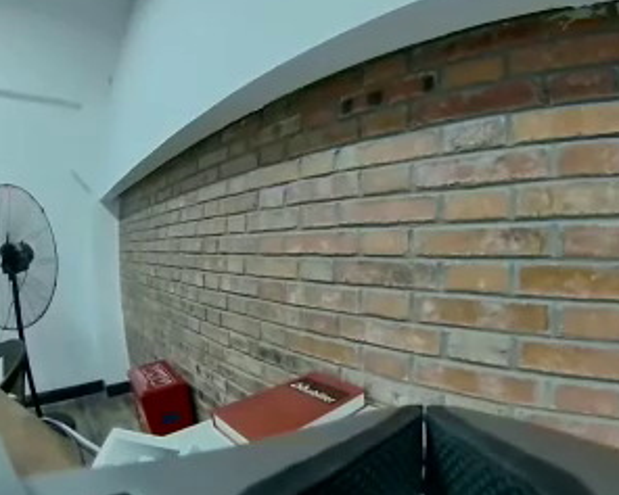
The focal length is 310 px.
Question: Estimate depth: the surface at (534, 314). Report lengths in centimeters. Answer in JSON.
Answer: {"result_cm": 35.8}

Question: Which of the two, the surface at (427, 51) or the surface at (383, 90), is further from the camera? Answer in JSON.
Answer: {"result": "surface at (383, 90)"}

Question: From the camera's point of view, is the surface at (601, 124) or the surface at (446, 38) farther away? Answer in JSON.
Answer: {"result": "surface at (446, 38)"}

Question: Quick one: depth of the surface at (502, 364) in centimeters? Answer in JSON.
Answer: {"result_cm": 39.4}

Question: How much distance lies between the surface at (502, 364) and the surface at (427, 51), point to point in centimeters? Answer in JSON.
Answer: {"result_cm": 55.4}

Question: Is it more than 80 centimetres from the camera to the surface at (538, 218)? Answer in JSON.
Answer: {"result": false}

